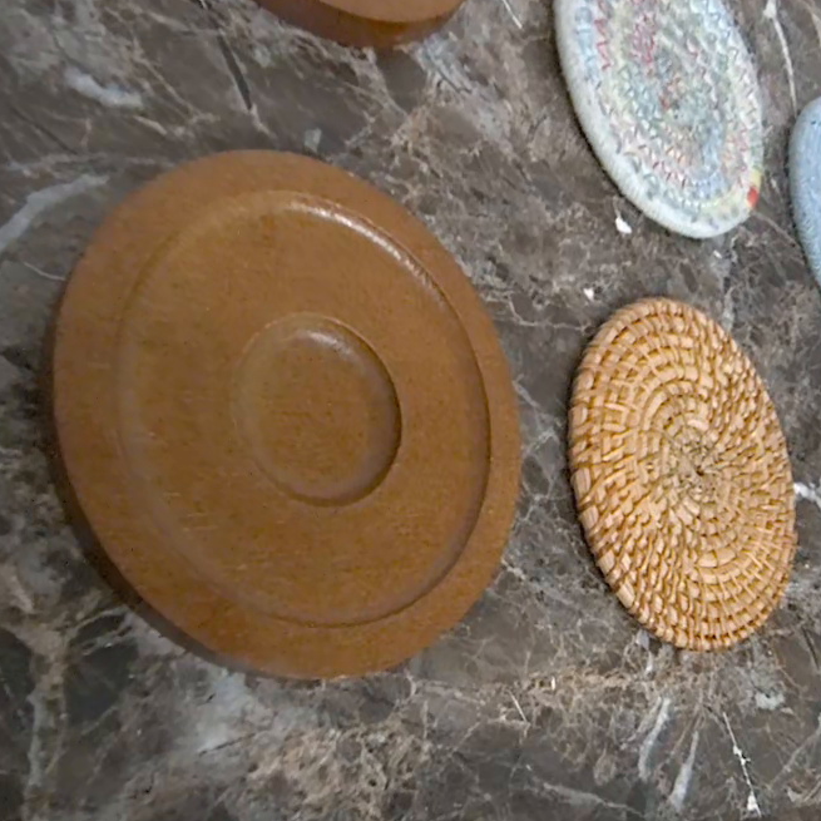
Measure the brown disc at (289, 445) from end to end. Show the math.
True size ≈ 10.7 cm
Opposite edges: (247, 152), (322, 675)
Size in the image = √((322 - 247)² + (675 - 152)²) = 528 px
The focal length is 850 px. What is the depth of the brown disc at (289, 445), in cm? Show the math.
Distance from the camera = focal length · true size / size in the image = 850 · 10.7 / 528 = 17.2 cm
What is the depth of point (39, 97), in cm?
16.9
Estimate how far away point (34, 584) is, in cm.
15.4
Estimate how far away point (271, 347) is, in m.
0.183
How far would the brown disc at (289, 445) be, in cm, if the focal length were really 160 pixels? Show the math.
Distance from the camera = focal length · true size / size in the image = 160 · 10.7 / 528 = 3.2 cm
